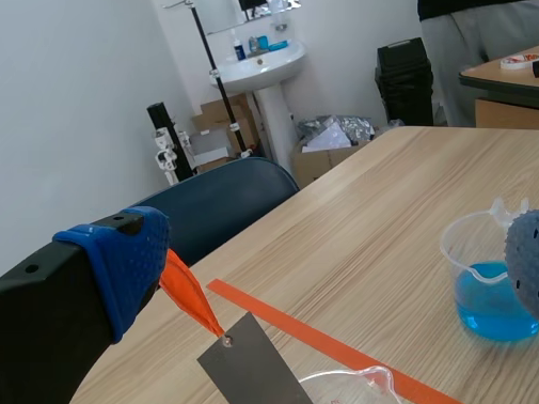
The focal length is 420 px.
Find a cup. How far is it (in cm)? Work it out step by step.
Pixel: (490, 310)
Edge pixels: (483, 212), (496, 339)
Apparent size = √((496 − 483)² + (339 − 212)²) = 128 px
Physical size ≈ 11.2 cm
Depth = focal length × physical size / apparent size = 420 × 11.2 / 128 = 36.8 cm
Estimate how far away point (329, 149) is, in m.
2.280
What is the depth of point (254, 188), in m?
0.719
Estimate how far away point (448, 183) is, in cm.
61.9
